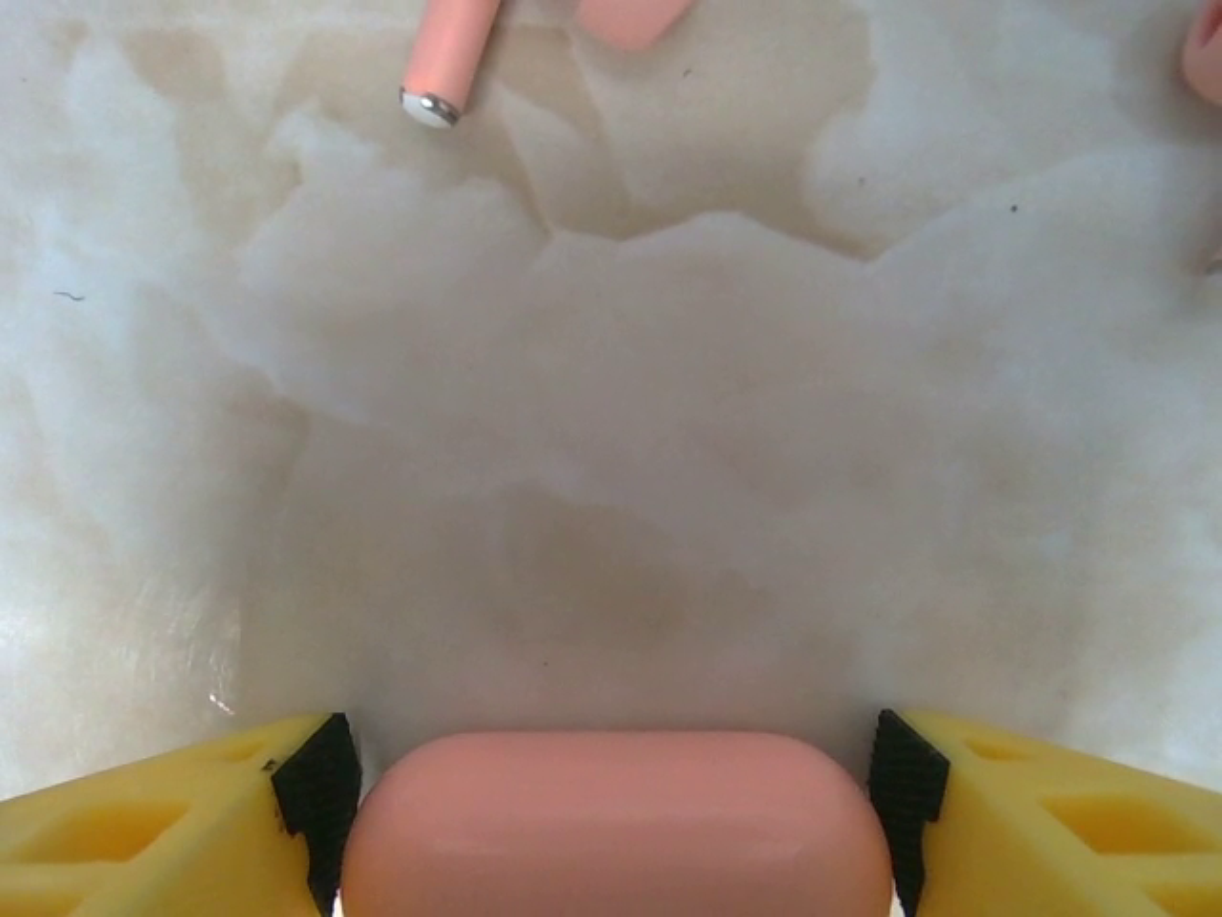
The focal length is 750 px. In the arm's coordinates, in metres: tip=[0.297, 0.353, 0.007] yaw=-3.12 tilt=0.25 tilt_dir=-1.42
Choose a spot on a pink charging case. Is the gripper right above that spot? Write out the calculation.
Pink charging case: at (615, 831)
Where the gripper would land: (616, 750)
Error right in the image ≈ 0.000 m
Error up in the image ≈ 0.002 m
Image right, in the arm's axes = (cos(yaw), sin(yaw)) = (cos(-3.12), sin(-3.12)) = (-1.000, -0.022)
Image up, in the arm's axes = (-sin(yaw), cos(yaw)) = (0.022, -1.000)
Move = error right × image right + error up × image up = 0.000 × (-1.000, -0.022) + 0.002 × (0.022, -1.000) = (0.000, -0.002) m
New position = tip + move = (0.297, 0.353) + (0.000, -0.002) = (0.297, 0.351) m
Length of the move = √(0.000² + (-0.002)²) = 0.002 m
Lined up (within 0.02 m)? 0.002 < 0.02, so yes
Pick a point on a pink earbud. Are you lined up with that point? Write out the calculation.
Pink earbud: at (453, 46)
Where the gripper would land: (616, 750)
Error right in the image ≈ -0.015 m
Error up in the image ≈ 0.078 m
Image right, in the arm's axes = (cos(yaw), sin(yaw)) = (cos(-3.12), sin(-3.12)) = (-1.000, -0.022)
Image up, in the arm's axes = (-sin(yaw), cos(yaw)) = (0.022, -1.000)
Move = error right × image right + error up × image up = -0.015 × (-1.000, -0.022) + 0.078 × (0.022, -1.000) = (0.017, -0.078) m
New position = tip + move = (0.297, 0.353) + (0.017, -0.078) = (0.314, 0.275) m
Length of the move = √(0.017² + (-0.078)²) = 0.080 m
Lined up (within 0.02 m)? 0.080 ≥ 0.02, so no
